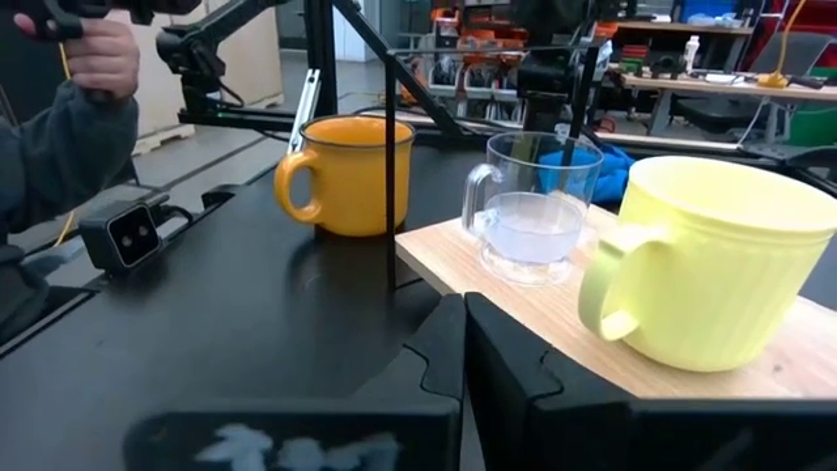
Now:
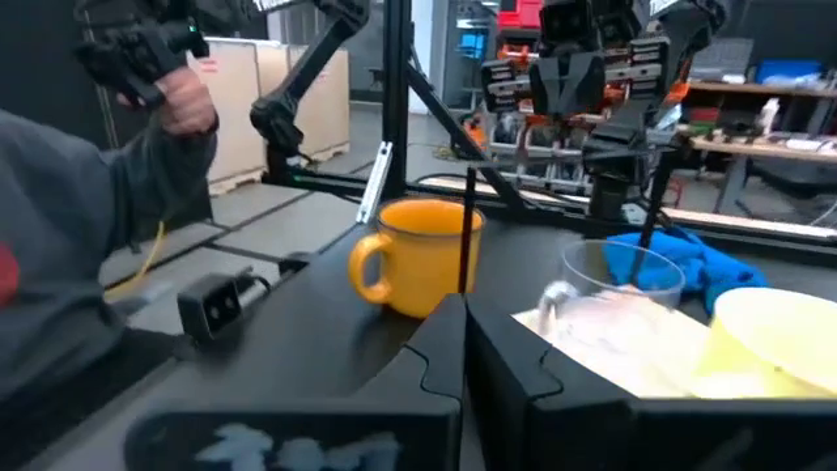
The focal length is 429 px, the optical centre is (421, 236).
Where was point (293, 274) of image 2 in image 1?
[219, 205]
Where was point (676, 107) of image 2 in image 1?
[607, 44]
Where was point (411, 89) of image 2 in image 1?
[338, 14]
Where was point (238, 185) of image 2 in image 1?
[163, 142]
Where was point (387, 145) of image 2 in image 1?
[315, 73]
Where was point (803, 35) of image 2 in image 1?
out of view
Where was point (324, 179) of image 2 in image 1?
[251, 116]
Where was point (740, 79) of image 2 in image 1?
[667, 18]
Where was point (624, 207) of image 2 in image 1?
[557, 127]
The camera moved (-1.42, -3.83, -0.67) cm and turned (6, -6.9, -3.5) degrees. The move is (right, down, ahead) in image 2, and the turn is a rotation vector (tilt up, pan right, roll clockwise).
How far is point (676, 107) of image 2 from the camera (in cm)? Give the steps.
In image 1: (607, 44)
Lens distortion: small
With the camera's turn undone = (607, 44) rotated by (-6, 6.9, 3.5) degrees = (674, 99)
Parallax in y = 99 - 107 = -8 px, too small to triangulate
Depth by eye ≈ 178.5 cm
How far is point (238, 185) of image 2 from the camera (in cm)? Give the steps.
In image 1: (163, 142)
Lens distortion: small
With the camera's turn undone = (163, 142) rotated by (-6, 6.9, 3.5) degrees = (237, 180)
Parallax in y = 180 - 185 = -5 px, too small to triangulate
Depth by eye ≈ 302.6 cm
